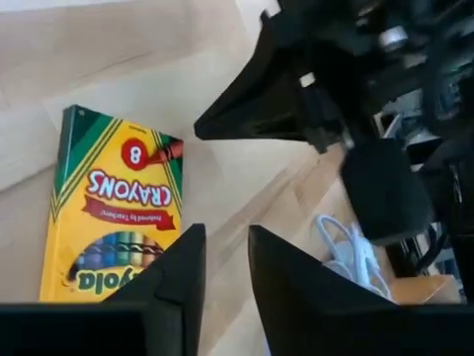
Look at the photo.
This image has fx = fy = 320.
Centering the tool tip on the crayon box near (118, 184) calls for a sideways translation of 2 inches to the left.
